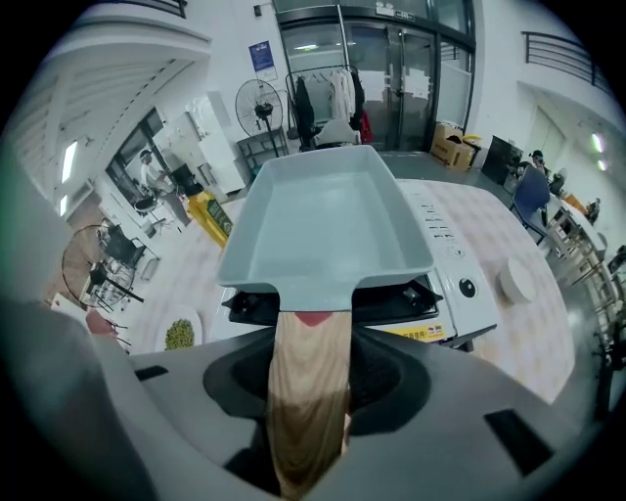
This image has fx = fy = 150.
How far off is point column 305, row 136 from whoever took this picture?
around 7.4 feet

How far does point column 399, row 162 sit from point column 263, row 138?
around 8.4 feet

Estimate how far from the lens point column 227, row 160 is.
around 6.9 feet

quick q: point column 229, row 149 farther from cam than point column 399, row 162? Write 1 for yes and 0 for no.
0

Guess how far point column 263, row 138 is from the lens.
around 6.8 feet

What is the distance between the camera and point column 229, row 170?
around 7.4 feet

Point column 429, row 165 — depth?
around 7.3 feet

